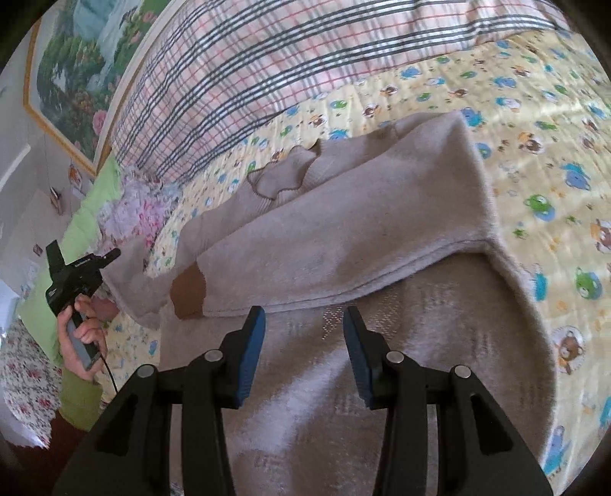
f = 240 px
the spot at 107,298 camera depth ... 54.2 cm.
Euclidean the spot at 466,194–the spot at 238,142 ... 49.7 cm.
sensor-to-spot at 445,389 distance ... 6.1 cm.
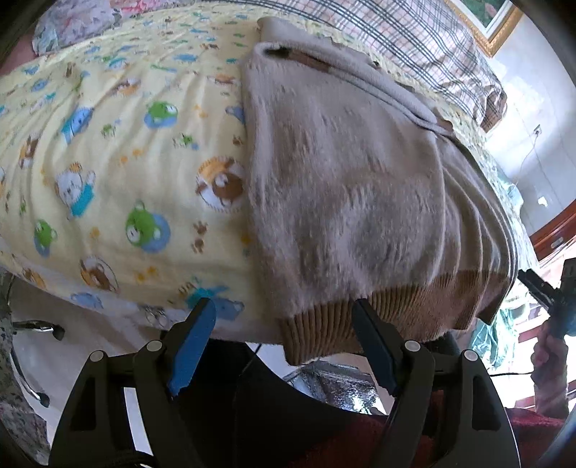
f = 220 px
the spot at 388,338 camera depth ... 7.6 cm.
Euclidean the spot at 172,296–the spot at 369,72 ... 40.2 cm.
sensor-to-spot at 172,296 distance ... 11.2 cm.
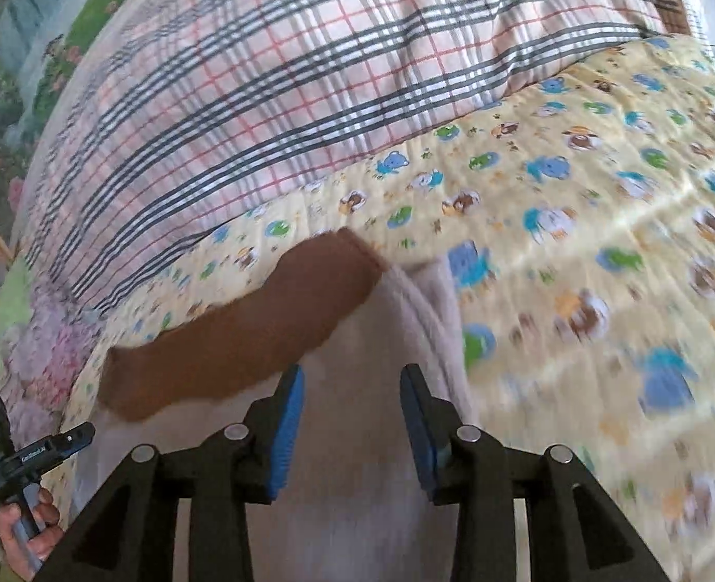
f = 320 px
the spot at 575,361 camera depth ... 12.3 cm.
Euclidean the spot at 609,269–the spot at 575,361 ... 5.7 cm.
sensor-to-spot at 406,96 distance ... 28.3 cm.
